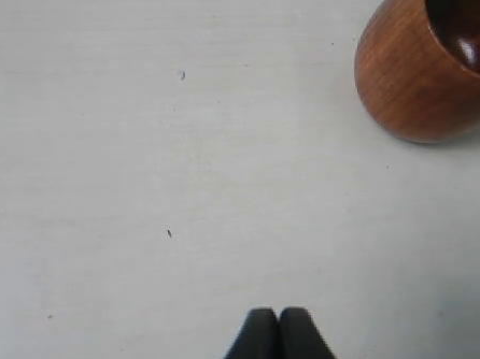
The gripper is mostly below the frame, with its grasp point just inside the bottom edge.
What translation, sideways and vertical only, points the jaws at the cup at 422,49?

5.9 centimetres to the right; 5.6 centimetres up

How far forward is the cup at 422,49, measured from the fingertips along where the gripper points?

12.2 centimetres

